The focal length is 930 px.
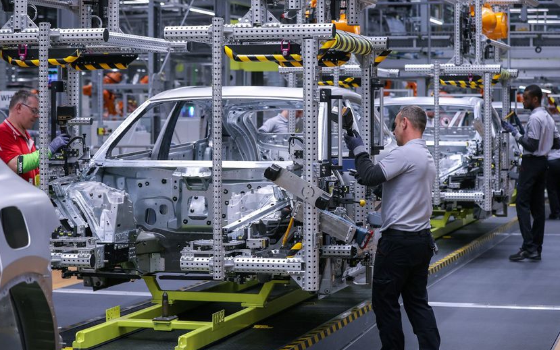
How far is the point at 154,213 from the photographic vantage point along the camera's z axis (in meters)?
7.15

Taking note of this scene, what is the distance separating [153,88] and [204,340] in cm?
853

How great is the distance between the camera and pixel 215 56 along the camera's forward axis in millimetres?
5982

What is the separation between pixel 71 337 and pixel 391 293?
97.5 inches

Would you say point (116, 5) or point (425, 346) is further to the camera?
point (116, 5)

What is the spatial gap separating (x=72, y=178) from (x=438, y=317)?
3430mm

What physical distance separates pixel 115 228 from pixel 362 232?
5.68 ft

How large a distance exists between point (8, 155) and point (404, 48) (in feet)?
49.7

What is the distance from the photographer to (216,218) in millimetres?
5983

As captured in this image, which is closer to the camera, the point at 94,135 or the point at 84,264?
the point at 84,264

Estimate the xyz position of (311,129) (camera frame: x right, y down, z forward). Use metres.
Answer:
(0.20, -0.29, 5.91)

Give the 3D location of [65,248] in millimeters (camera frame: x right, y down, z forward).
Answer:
(-1449, 497, 6276)

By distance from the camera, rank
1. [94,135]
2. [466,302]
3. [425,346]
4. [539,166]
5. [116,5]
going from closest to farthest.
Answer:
[425,346] → [116,5] → [466,302] → [539,166] → [94,135]

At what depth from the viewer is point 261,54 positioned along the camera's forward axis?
6151 millimetres

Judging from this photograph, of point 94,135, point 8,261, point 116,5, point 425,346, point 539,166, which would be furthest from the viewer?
point 94,135

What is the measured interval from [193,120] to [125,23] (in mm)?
8346

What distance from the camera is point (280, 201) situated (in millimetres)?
6702

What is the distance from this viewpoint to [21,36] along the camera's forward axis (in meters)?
6.43

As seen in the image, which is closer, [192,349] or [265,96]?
[192,349]

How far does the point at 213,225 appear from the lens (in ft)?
19.7

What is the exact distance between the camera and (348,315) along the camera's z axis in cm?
738

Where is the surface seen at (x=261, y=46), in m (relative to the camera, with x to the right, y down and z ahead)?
(-0.12, -0.85, 6.17)

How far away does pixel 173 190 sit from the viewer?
23.1 ft
